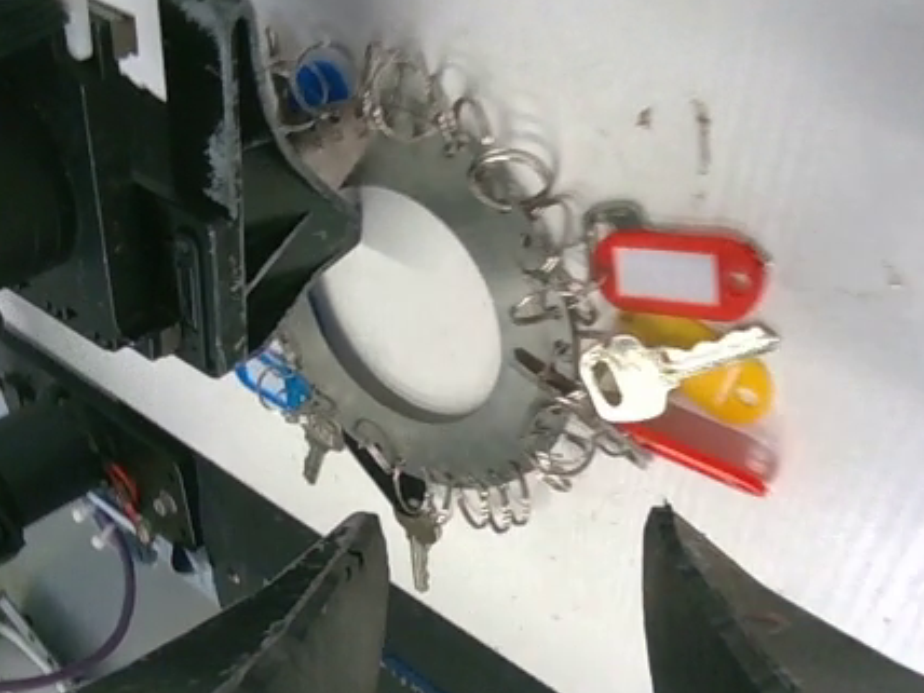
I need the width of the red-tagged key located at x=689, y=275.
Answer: 2.2 cm
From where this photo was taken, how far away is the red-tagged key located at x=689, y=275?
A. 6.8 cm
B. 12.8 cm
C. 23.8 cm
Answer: C
